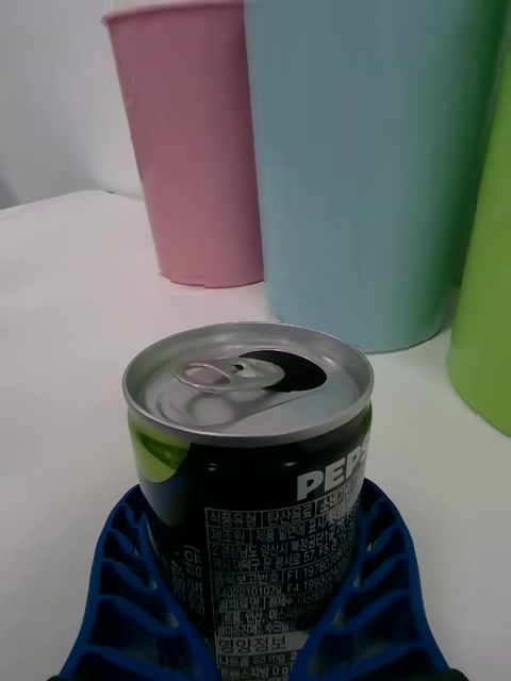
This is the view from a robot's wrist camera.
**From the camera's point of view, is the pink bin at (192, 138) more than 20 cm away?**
Yep

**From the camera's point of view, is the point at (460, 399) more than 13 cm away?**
Yep

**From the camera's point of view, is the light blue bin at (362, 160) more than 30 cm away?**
Nope

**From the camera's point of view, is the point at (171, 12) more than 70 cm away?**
Nope

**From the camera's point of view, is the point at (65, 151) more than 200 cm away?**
Nope

